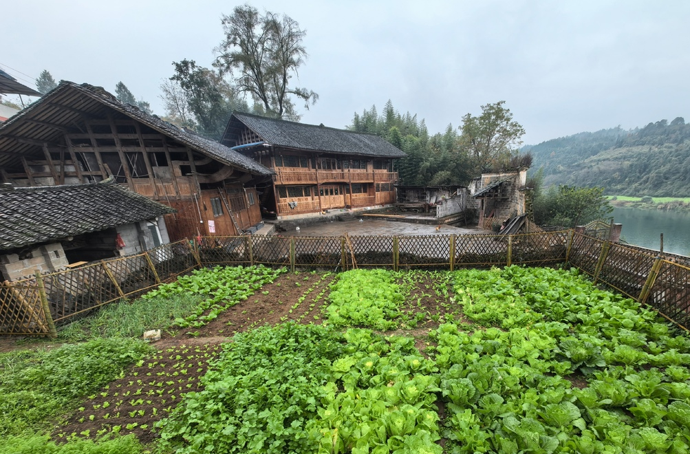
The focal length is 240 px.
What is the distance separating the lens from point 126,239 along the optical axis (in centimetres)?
895

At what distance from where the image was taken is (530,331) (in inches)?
181

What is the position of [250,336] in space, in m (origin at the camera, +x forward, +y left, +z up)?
(5.11, 1.98, -2.28)

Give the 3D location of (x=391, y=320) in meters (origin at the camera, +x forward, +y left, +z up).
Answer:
(5.64, -1.06, -2.16)

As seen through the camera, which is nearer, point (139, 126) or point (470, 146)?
point (139, 126)

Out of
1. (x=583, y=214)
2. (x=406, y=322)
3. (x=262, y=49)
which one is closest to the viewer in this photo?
(x=406, y=322)

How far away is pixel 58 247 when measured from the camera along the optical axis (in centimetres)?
714

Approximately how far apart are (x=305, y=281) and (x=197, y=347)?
4.02 meters

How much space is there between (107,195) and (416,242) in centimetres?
1184

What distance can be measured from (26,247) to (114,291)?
2.25 meters

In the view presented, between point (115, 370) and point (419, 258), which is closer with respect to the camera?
point (115, 370)

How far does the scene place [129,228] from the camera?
9.10 m

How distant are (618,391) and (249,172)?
1330 cm

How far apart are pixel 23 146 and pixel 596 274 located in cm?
2053

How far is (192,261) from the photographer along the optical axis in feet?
32.6

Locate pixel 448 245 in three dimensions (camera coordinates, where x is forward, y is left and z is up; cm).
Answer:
(927, -391, -72)

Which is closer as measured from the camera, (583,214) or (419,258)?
(419,258)

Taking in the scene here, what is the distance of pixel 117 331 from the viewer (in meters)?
5.70

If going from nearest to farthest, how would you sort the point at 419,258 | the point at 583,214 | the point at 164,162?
the point at 419,258
the point at 164,162
the point at 583,214

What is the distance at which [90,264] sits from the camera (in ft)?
22.5

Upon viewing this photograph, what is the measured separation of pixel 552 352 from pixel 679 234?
5105 centimetres

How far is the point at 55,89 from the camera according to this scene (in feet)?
28.0

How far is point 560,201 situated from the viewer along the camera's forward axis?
71.9 feet
